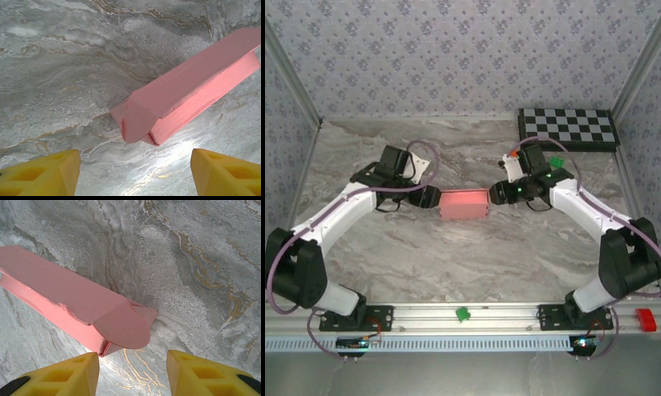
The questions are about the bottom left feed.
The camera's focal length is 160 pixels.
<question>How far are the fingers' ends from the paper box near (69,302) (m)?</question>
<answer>0.053 m</answer>
